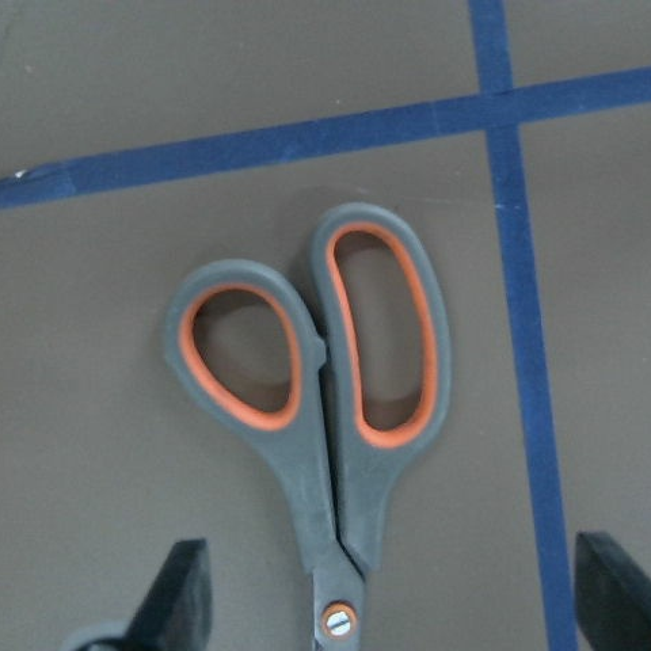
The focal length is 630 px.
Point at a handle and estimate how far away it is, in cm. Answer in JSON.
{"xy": [373, 455], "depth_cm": 18.2}
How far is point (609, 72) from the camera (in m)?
0.182
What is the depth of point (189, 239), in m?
0.176
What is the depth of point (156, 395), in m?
0.181
